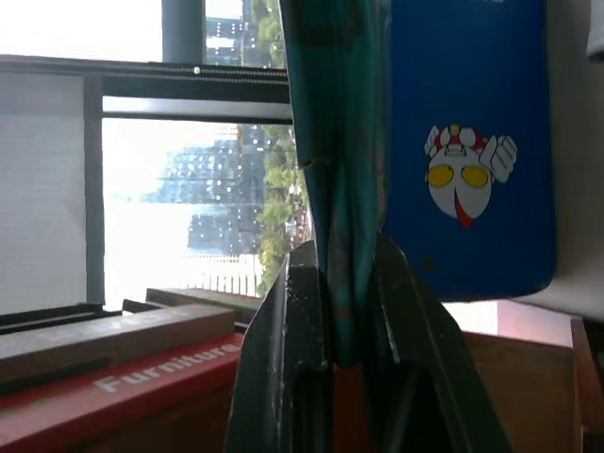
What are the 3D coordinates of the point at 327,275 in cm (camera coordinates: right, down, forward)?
(0.5, 0.9, 6.8)

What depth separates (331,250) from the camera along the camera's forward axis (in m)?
0.067

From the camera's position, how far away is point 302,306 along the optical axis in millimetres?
64

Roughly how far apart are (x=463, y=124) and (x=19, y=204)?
0.834 metres

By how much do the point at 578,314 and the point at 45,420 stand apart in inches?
15.79

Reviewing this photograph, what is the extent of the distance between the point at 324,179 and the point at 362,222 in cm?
1.0

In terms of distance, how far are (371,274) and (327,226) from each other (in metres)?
0.013

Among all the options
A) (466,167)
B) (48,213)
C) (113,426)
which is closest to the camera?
(113,426)

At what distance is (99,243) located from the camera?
795 millimetres

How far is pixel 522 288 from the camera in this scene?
349 mm

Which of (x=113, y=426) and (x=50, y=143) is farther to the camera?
(x=50, y=143)

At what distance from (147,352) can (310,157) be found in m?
0.161

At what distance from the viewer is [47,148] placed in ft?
2.534

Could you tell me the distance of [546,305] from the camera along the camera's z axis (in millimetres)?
370

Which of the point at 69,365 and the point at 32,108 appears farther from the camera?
the point at 32,108

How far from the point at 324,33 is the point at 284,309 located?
0.153 ft

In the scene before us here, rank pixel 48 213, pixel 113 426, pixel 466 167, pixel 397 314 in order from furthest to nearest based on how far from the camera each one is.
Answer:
pixel 48 213
pixel 466 167
pixel 113 426
pixel 397 314

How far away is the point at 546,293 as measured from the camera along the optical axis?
0.370m

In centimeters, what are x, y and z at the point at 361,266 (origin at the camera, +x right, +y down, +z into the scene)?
(1.1, 0.7, 6.7)

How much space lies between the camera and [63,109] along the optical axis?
79.3 centimetres

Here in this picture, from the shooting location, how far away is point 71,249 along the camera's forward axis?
2.548ft

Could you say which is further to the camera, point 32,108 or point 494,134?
point 32,108

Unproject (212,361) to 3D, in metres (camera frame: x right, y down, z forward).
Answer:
(-0.043, 0.065, 0.180)
